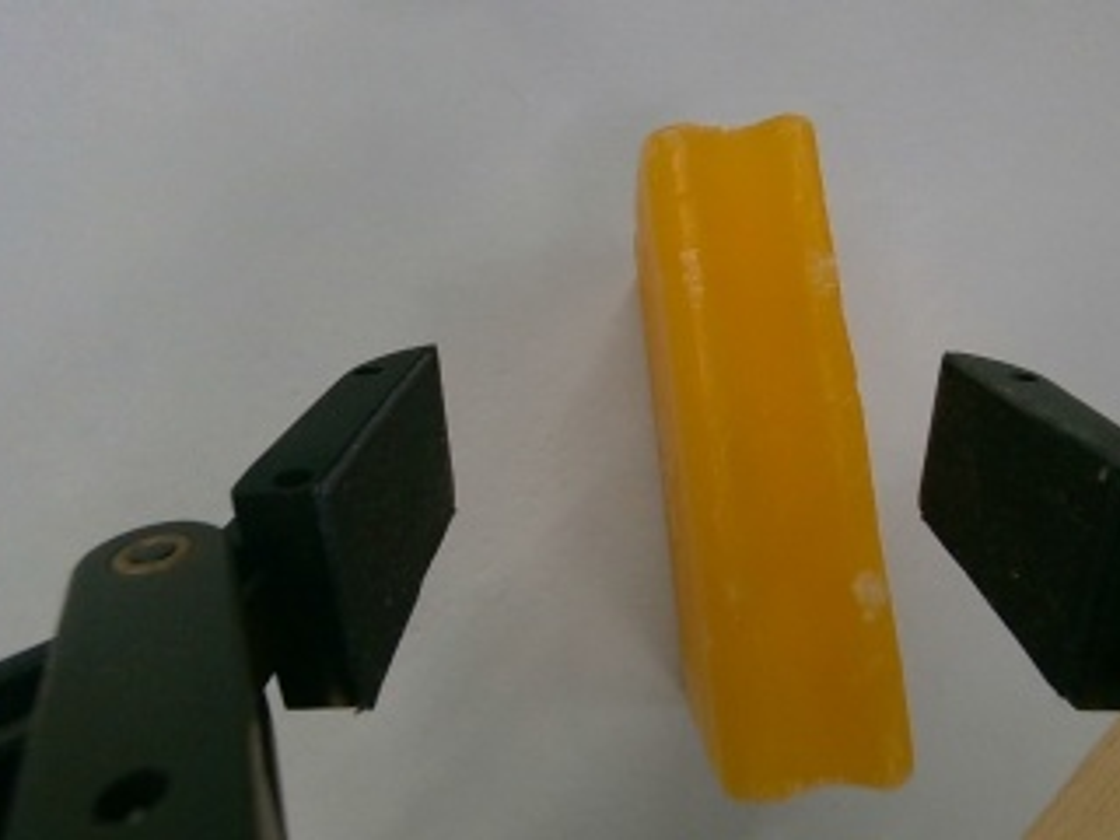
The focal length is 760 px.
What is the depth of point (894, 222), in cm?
19.7
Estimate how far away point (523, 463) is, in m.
0.182
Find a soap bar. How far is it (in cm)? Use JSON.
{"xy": [768, 474], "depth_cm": 11.7}
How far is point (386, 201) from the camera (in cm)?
19.2
